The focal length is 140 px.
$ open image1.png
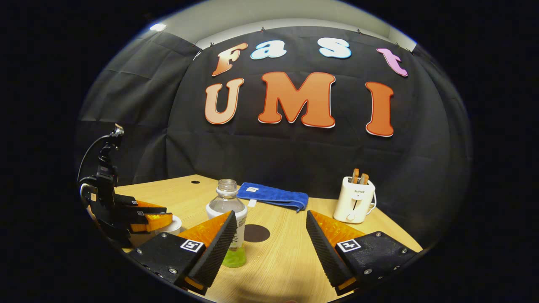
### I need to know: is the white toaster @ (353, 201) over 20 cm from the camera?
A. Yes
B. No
A. Yes

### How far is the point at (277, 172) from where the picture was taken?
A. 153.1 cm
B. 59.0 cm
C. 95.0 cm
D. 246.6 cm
B. 59.0 cm

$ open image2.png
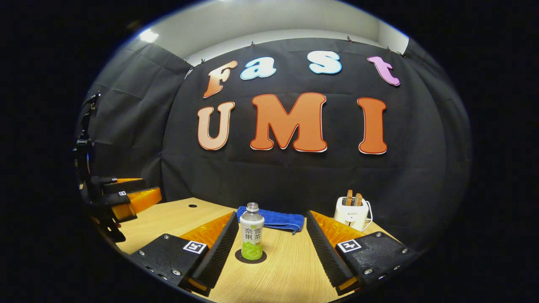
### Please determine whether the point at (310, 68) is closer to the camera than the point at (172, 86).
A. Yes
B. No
A. Yes

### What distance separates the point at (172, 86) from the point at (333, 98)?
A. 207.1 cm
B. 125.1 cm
B. 125.1 cm

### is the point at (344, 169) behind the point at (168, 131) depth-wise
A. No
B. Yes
A. No

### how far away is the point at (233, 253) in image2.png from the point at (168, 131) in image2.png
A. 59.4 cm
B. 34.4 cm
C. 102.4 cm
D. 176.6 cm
C. 102.4 cm

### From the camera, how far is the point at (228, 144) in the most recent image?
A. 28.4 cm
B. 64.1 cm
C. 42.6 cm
B. 64.1 cm

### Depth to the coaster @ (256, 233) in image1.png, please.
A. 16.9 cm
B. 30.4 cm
B. 30.4 cm

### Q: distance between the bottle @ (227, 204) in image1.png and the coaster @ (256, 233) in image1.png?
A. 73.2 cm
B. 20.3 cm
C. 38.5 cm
B. 20.3 cm

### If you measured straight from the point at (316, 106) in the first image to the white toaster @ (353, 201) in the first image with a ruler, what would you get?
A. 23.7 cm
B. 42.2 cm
B. 42.2 cm

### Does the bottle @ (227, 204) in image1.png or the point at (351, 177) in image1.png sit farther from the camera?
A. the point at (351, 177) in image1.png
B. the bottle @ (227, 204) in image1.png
A. the point at (351, 177) in image1.png

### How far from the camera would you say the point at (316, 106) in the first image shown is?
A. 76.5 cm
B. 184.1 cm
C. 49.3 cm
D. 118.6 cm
C. 49.3 cm

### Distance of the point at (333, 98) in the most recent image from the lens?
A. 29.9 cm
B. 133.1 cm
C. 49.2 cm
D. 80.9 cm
C. 49.2 cm

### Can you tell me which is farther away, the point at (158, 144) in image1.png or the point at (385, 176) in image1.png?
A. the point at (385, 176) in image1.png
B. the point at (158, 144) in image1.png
B. the point at (158, 144) in image1.png

